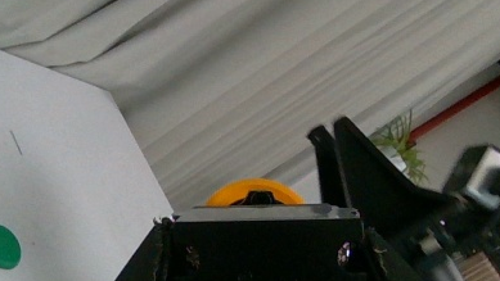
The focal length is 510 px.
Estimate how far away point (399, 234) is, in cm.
23.1
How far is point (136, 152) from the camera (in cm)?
97.3
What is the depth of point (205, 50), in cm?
100.7
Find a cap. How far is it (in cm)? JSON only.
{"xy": [0, 249], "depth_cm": 39.7}
